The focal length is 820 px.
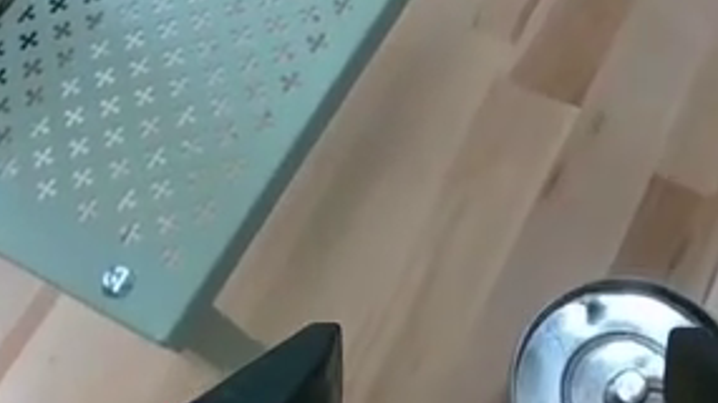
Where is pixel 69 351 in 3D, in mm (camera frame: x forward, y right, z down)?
(378, -129, 68)

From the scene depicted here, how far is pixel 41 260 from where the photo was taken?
244mm

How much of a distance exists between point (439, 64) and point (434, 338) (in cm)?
14.4

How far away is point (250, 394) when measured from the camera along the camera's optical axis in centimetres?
8.4

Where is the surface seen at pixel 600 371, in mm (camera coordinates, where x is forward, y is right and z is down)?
(258, 79, 55)

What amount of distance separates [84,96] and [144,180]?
0.127 feet

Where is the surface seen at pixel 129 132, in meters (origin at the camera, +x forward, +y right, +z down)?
(0.259, -0.070, -0.021)

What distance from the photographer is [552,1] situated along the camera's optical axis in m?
0.425

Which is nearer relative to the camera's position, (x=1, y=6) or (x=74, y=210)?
(x=74, y=210)

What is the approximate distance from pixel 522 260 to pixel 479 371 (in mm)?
55

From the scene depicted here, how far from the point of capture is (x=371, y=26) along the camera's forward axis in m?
0.265

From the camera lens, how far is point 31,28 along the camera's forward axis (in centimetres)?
28.2

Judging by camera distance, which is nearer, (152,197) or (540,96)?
(152,197)

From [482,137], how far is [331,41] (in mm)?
151

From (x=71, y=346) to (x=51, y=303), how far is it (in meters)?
0.024

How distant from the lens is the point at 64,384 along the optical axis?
1.218ft

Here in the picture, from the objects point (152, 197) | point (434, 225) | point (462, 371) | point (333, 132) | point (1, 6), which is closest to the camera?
point (152, 197)

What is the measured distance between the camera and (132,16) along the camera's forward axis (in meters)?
0.279

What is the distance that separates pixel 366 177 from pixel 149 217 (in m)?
0.165

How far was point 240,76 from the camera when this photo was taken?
10.32 inches

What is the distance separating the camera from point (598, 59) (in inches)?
15.99

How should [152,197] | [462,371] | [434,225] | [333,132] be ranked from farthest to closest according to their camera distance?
[333,132]
[434,225]
[462,371]
[152,197]
